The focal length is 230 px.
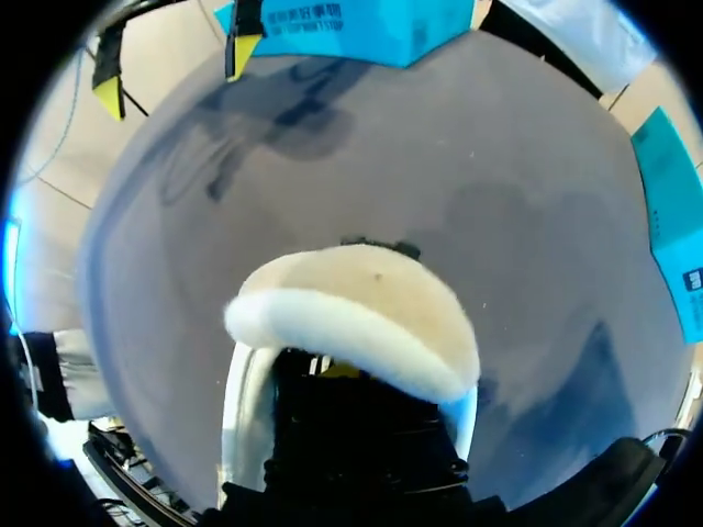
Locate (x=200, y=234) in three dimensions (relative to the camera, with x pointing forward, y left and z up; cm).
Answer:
(16.6, 14.8, 3.2)

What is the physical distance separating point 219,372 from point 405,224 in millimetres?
179

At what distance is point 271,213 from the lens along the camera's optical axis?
0.161 metres

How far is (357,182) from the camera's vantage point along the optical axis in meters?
0.160

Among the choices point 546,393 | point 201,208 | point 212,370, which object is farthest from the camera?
point 201,208

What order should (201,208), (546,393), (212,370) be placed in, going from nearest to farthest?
(546,393) → (212,370) → (201,208)

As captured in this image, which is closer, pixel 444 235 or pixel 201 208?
pixel 444 235

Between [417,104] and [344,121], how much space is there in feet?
0.238

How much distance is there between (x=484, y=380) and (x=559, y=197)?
0.551 feet

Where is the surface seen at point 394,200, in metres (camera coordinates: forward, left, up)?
(0.154, -0.019, 0.048)

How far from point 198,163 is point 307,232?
178 mm

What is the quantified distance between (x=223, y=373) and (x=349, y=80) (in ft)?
1.009

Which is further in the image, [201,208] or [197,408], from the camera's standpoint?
[201,208]

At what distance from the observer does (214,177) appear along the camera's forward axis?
0.178 meters

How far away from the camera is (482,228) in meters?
0.145

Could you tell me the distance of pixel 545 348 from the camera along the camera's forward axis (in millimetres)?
124

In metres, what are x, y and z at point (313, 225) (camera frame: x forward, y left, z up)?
(0.156, 0.037, 0.031)

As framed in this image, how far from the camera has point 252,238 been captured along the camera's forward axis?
15.9cm

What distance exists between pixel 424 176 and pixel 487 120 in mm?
106

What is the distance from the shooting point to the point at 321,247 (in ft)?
0.497

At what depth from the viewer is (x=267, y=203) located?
0.164 metres

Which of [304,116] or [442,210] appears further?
[304,116]

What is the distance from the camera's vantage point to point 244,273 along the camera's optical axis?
153 millimetres
